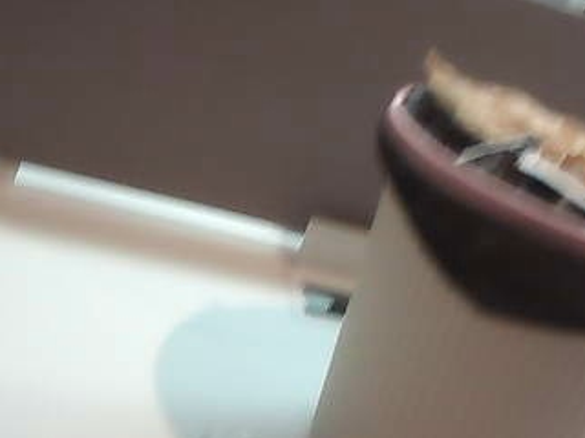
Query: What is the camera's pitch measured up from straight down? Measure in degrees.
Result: 68 degrees
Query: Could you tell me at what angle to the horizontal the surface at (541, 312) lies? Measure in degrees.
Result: 60 degrees
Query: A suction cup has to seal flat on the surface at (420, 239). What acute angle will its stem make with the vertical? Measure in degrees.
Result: 73 degrees
